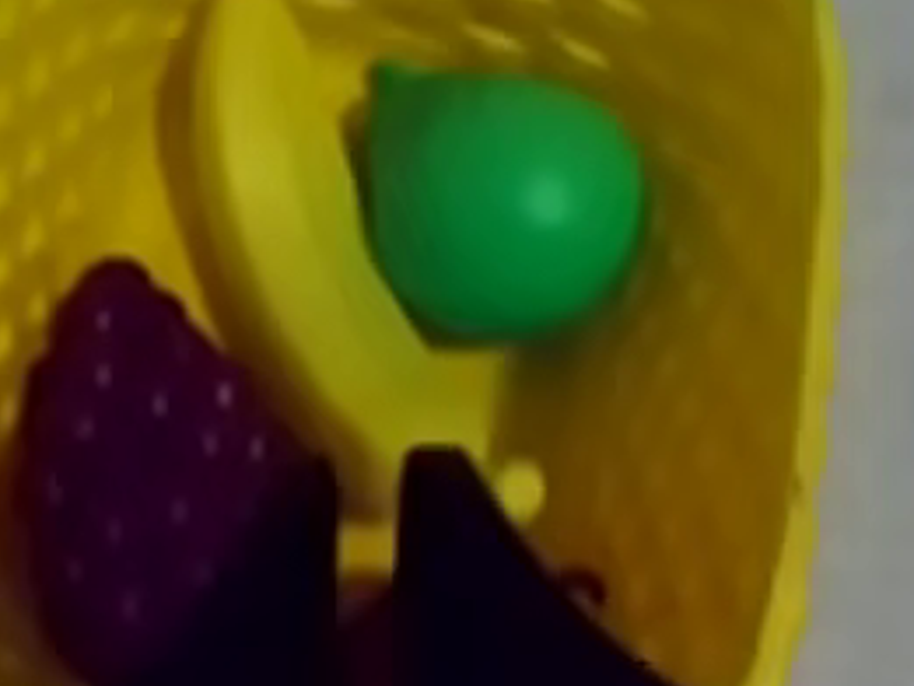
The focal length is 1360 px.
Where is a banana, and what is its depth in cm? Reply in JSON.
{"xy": [379, 393], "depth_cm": 33.4}
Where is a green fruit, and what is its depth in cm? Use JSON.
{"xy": [502, 155], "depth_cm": 34.3}
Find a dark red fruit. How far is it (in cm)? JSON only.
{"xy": [159, 449], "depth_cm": 30.4}
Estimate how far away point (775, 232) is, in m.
0.30
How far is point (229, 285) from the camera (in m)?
0.35
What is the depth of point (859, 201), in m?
0.41
